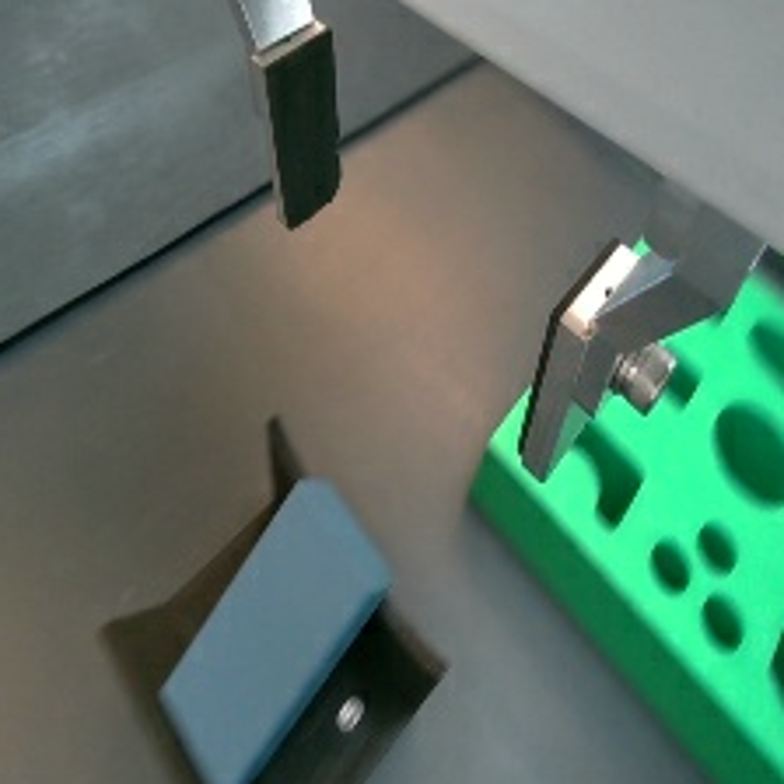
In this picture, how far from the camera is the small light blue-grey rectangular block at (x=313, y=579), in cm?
About 22.9 cm.

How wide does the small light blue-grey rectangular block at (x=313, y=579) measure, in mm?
Close to 53 mm.

